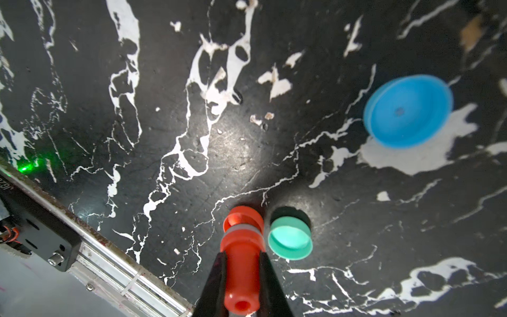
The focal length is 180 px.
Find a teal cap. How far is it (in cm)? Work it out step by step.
Location: (289, 239)
Edges: (268, 238), (310, 238)
Size in the image = 310 - 268 = 42 px
True size ≈ 2.6 cm
Depth = focal length * true size / size in the image = 180 * 2.6 / 42 = 11.1 cm
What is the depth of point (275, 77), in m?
0.082
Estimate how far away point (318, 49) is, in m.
0.074
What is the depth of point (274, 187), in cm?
10.5
